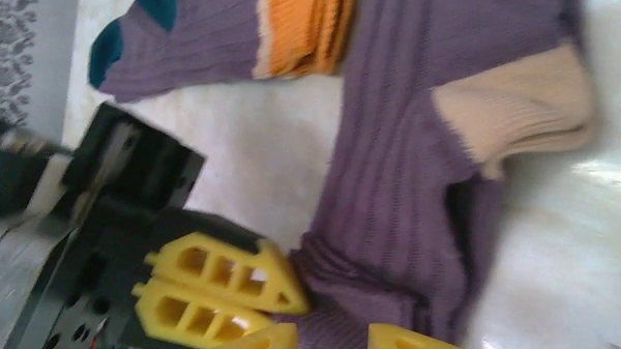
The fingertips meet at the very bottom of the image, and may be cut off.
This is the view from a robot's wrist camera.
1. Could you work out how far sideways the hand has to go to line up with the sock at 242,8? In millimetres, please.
Roughly 49 mm left.
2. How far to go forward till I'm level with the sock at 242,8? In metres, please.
0.179 m from the fingertips.
